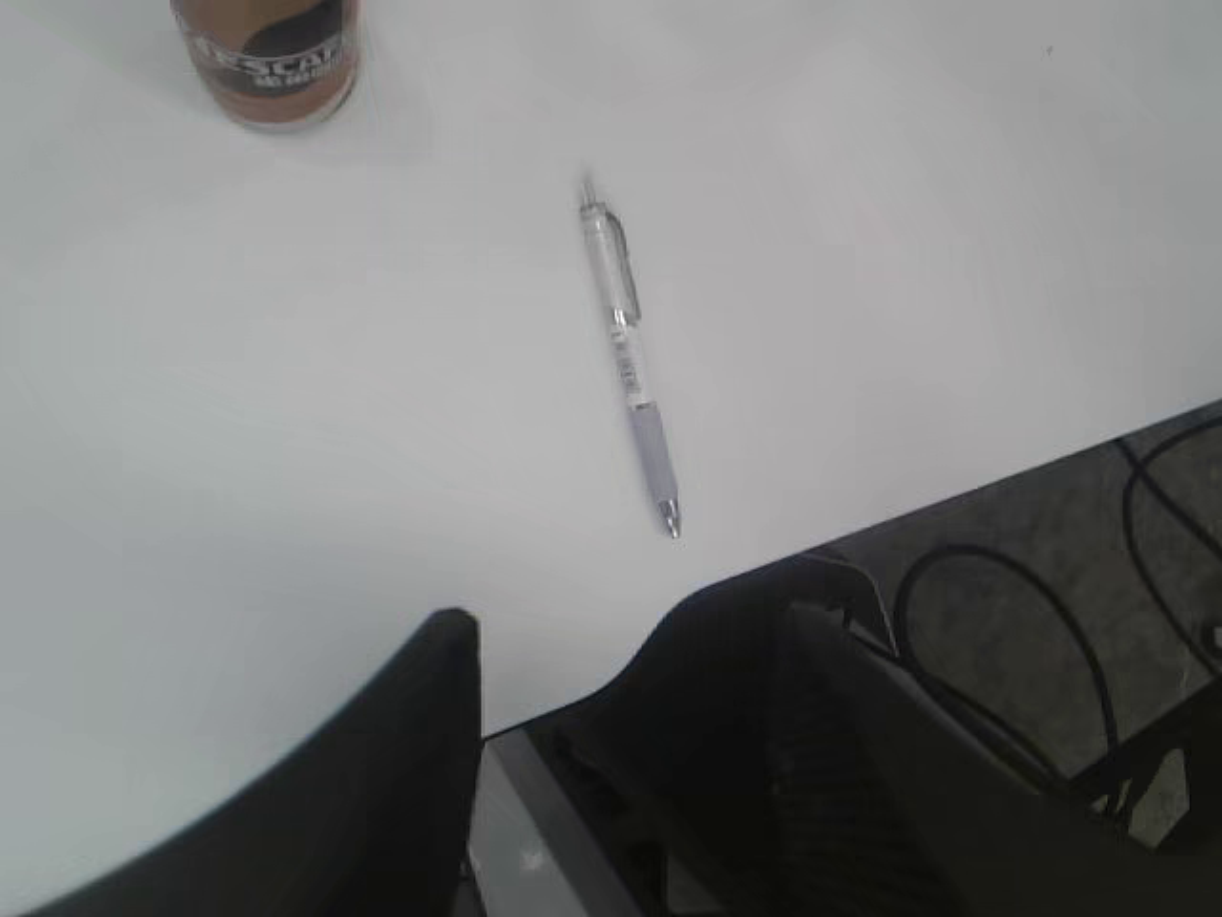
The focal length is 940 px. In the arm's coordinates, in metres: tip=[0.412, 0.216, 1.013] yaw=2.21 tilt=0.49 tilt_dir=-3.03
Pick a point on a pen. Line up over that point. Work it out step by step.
Pen: at (631, 369)
Spot straight below the gripper: (451, 542)
Gap right in the picture ≈ 0.069 m
Gap up in the picture ≈ 0.068 m
Picture right, in the arm's axes = (cos(yaw), sin(yaw)) = (cos(2.21), sin(2.21)) = (-0.597, 0.803)
Picture up, in the arm's axes = (-sin(yaw), cos(yaw)) = (-0.803, -0.597)
Move = gap right * picture right + gap up * picture up = 0.069 * (-0.597, 0.803) + 0.068 * (-0.803, -0.597) = (-0.096, 0.015) m
New position = tip + move = (0.412, 0.216) + (-0.096, 0.015) = (0.316, 0.231) m
Distance to move = sqrt((-0.096)^2 + 0.015^2) = 0.097 m
Lined up before moving (within 0.02 m)? 0.097 >= 0.02, so no
